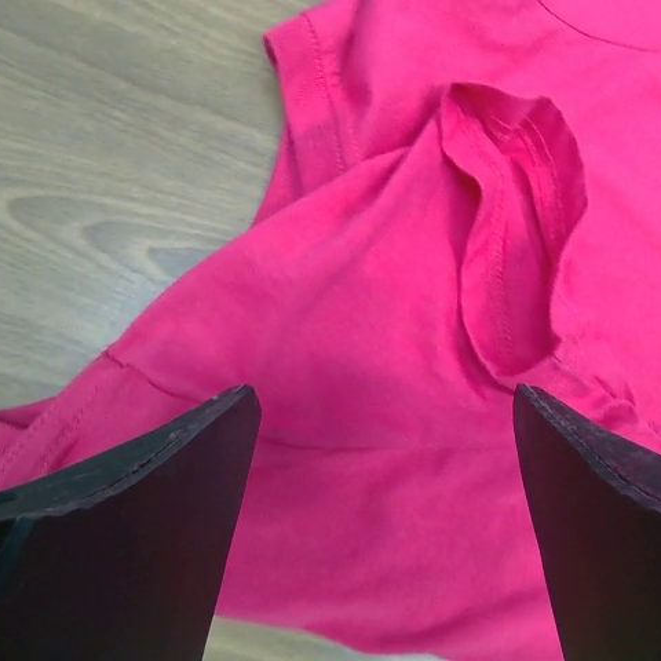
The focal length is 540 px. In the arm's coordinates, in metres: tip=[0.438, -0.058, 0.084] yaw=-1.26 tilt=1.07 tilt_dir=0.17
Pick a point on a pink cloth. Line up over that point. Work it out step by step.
Pink cloth: at (562, 196)
Going straight down, the gripper lands at: (352, 404)
Offset right in the picture: about 0.083 m
Offset up in the picture: about 0.086 m
Picture right, in the arm's axes = (cos(yaw), sin(yaw)) = (cos(-1.26), sin(-1.26)) = (0.306, -0.952)
Picture up, in the arm's axes = (-sin(yaw), cos(yaw)) = (0.952, 0.306)
Move = offset right * picture right + offset up * picture up = 0.083 * (0.306, -0.952) + 0.086 * (0.952, 0.306) = (0.107, -0.053) m
Goal = tip + move = (0.438, -0.058) + (0.107, -0.053) = (0.545, -0.111) m
Distance to move = sqrt(0.107^2 + (-0.053)^2) = 0.119 m
Already lined up (within 0.02 m)? 0.119 >= 0.02, so no
